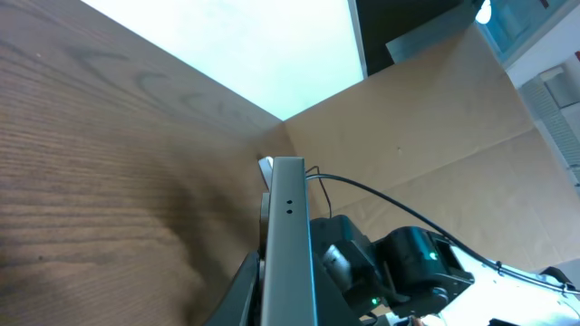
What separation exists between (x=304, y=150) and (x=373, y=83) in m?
0.359

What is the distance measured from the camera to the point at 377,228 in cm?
103.0

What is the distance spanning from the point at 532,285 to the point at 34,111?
1.750ft

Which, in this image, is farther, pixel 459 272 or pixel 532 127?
pixel 532 127

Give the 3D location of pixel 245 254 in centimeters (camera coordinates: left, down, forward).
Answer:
(8.4, 16.1, 52.3)

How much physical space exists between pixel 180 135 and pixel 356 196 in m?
0.730

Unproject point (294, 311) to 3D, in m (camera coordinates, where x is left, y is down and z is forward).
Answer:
(-0.001, 0.034, 0.066)

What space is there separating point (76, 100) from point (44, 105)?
4.0 centimetres

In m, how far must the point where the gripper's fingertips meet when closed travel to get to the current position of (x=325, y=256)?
0.184

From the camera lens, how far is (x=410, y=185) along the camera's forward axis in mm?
1010

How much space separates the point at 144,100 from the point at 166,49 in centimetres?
18.0

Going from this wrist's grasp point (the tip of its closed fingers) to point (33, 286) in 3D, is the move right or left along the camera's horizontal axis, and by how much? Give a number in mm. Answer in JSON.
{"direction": "left", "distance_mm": 195}

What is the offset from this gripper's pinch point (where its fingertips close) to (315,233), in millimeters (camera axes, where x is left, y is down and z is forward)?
(-23, 33, 186)

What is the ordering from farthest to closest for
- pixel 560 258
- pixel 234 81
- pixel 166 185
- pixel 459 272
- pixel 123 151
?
pixel 560 258, pixel 234 81, pixel 166 185, pixel 123 151, pixel 459 272

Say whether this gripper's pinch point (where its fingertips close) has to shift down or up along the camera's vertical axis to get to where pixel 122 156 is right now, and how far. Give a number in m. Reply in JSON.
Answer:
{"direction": "up", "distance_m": 0.043}

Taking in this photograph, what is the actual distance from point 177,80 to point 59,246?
38.7 cm

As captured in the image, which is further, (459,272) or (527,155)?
(527,155)

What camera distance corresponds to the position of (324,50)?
2.611 feet

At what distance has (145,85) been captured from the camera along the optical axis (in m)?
0.459

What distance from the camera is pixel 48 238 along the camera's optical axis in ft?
0.797

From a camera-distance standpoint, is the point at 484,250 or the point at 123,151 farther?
the point at 484,250

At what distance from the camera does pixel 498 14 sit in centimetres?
289.5

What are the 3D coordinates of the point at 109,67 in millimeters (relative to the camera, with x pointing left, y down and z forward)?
(251, -132, 400)

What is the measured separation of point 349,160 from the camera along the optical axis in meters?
1.088

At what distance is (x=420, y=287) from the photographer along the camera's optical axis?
10.59 inches

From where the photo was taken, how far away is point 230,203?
0.552 metres

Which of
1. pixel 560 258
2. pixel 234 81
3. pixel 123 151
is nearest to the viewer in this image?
pixel 123 151
